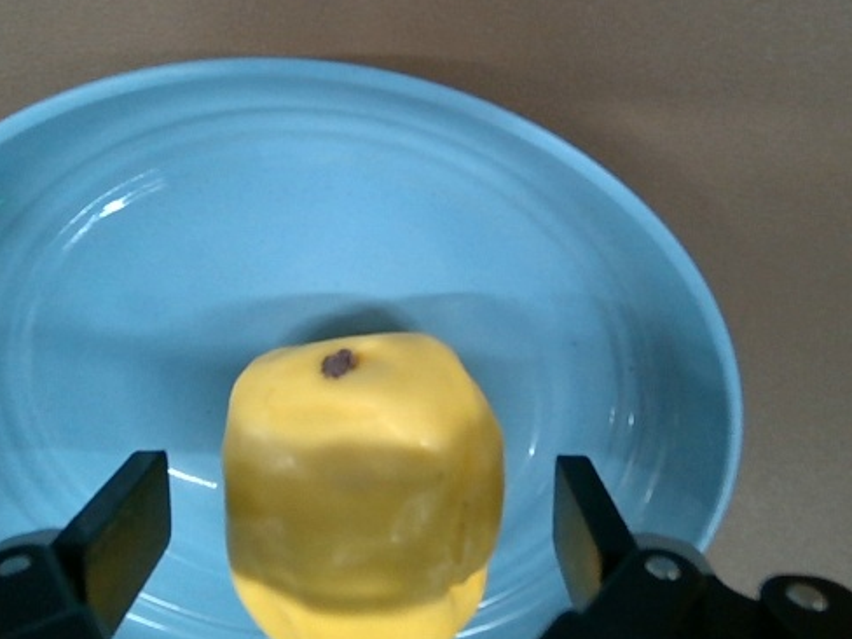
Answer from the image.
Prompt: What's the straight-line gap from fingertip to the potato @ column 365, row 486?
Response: 1.8 in

